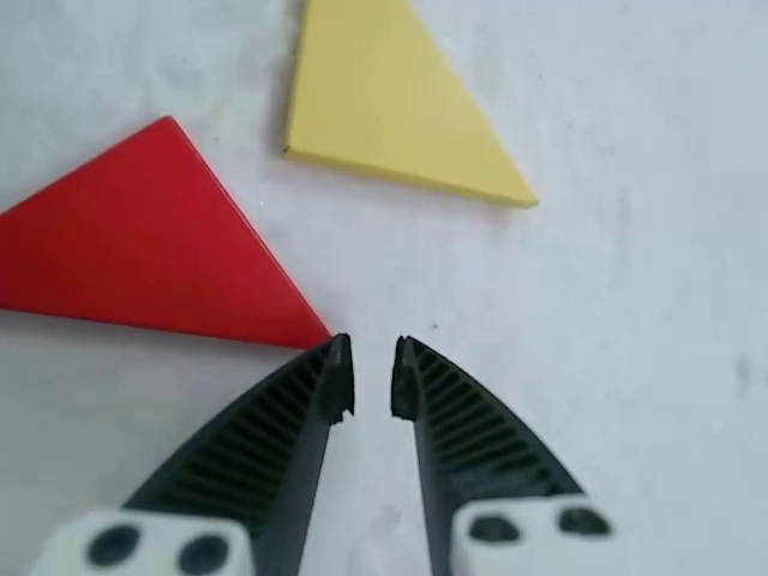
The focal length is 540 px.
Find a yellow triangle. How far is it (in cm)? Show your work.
Position in the image: (384, 108)
Endpoints: (403, 183), (434, 41)
Span in pixels = √((434 - 403)² + (183 - 41)²) = 145 px
Actual span ≈ 3.7 cm
Distance = focal length × actual span / span in pixels = 540 × 3.7 / 145 = 13.8 cm
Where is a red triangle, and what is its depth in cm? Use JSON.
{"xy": [145, 240], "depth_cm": 12.4}
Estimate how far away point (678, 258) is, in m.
0.173
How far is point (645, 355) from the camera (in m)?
0.169
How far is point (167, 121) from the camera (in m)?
0.126
